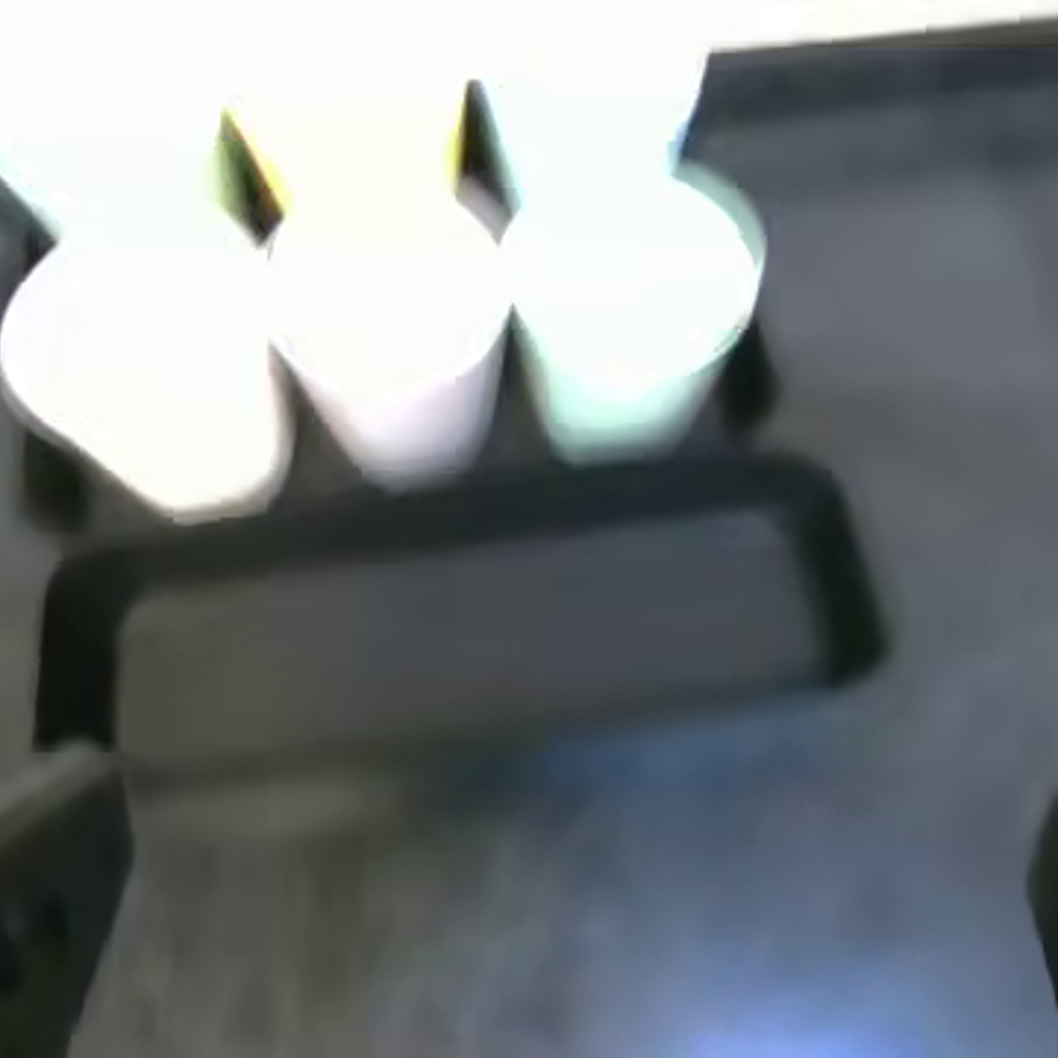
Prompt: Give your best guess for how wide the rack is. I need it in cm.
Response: Just about 8 cm.

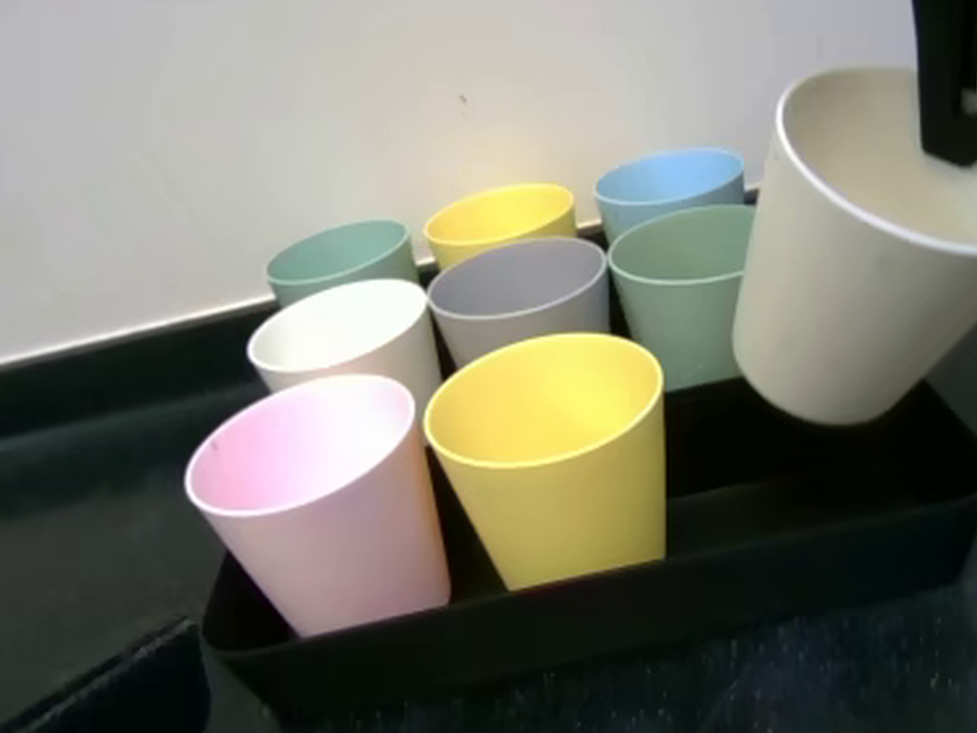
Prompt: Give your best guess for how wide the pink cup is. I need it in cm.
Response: Just about 7 cm.

